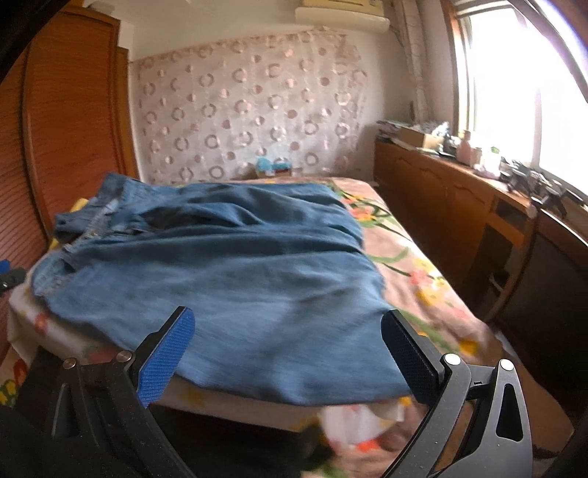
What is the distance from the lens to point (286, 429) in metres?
0.144

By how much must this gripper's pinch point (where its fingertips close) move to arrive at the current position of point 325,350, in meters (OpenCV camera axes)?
(0.029, 0.046, 0.030)

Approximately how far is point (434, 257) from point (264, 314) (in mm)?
1494

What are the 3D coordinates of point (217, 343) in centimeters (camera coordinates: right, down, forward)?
(-5.7, 8.3, 16.7)

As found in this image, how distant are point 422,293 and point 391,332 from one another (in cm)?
57.8

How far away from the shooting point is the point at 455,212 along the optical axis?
105.0 centimetres

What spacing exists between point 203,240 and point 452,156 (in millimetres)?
1772

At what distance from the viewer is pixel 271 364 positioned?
151mm

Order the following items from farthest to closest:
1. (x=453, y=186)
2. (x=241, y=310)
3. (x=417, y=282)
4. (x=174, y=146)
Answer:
(x=174, y=146) → (x=453, y=186) → (x=417, y=282) → (x=241, y=310)

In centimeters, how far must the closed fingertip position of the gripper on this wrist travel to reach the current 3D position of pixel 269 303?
8.9

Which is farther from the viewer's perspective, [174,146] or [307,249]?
[174,146]

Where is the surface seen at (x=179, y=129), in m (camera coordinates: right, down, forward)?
(-1.052, -1.113, 1.844)

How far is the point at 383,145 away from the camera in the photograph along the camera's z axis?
1.856m

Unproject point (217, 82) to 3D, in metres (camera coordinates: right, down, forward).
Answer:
(-0.645, -1.492, 1.648)

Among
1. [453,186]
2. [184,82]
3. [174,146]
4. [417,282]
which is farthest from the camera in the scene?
[174,146]

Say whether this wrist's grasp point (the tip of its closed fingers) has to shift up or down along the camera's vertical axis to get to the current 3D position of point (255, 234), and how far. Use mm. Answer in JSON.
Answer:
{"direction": "up", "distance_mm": 47}

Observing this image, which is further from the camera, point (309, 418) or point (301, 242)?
point (301, 242)

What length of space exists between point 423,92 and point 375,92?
0.496 metres

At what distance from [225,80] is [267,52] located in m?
0.477

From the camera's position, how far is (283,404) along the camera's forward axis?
0.131 m

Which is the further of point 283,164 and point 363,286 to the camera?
point 283,164

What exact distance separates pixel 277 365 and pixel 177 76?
2.436m

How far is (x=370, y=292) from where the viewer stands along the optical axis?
0.671ft

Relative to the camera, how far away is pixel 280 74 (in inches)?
65.25

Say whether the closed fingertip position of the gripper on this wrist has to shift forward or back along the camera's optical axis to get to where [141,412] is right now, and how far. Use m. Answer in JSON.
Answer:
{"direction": "back", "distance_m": 0.090}

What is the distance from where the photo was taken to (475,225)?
2.918 ft

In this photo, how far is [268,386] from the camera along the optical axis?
0.440 feet
